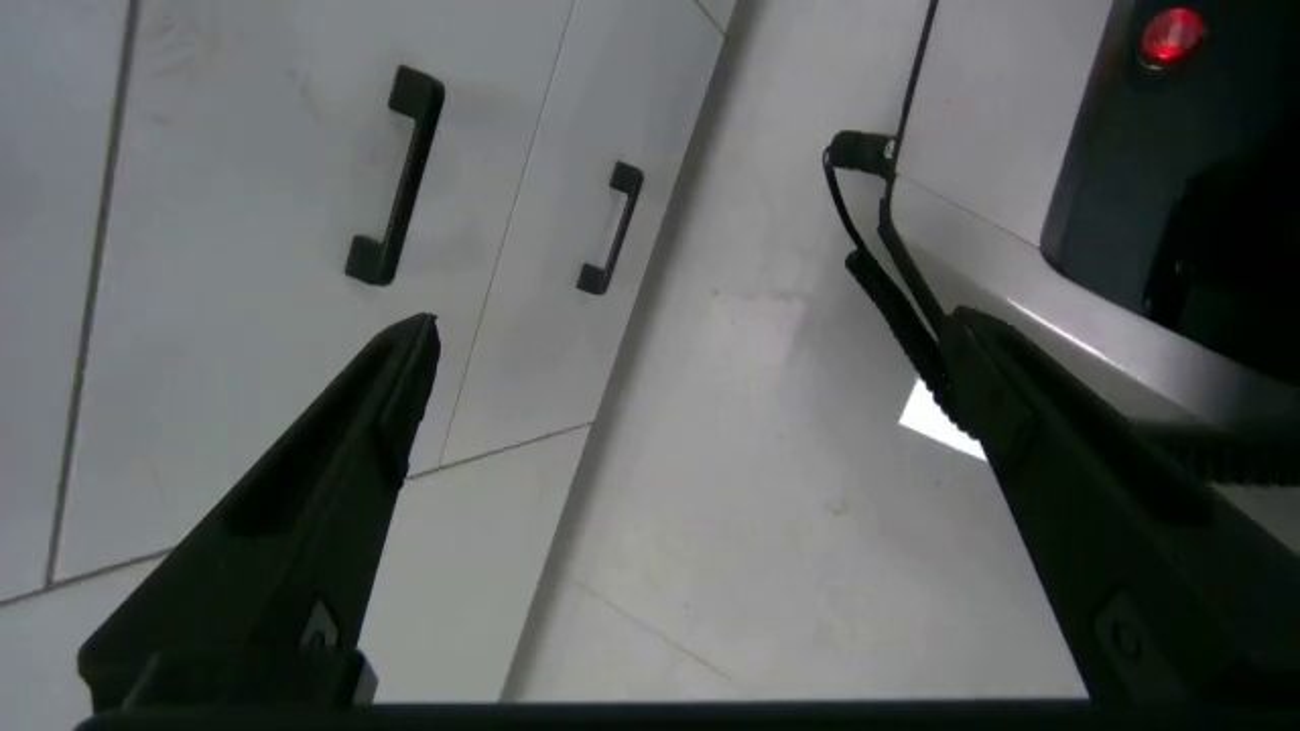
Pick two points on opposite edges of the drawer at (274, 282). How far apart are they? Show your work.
Physical size: about 18.7 cm
Edges: (104, 257), (479, 313)
Size in the image = sqrt((479 - 104)^2 + (313 - 257)^2) = 379 px
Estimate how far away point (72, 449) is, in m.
0.240
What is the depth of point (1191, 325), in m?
0.352
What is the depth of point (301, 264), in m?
0.289
